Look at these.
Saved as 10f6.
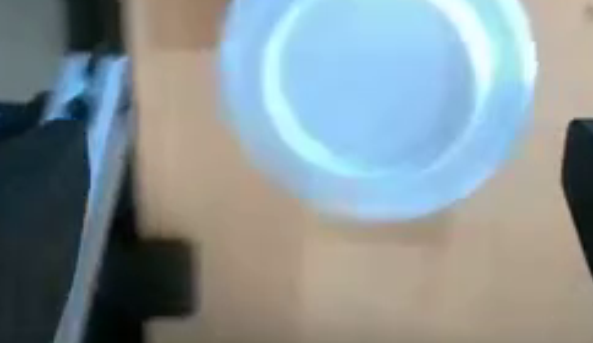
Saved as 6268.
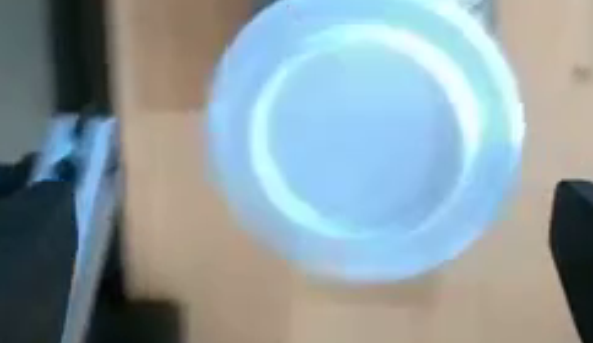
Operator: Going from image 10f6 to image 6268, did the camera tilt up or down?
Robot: up
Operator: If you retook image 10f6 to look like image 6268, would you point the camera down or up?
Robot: up
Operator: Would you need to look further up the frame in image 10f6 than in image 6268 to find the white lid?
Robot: yes
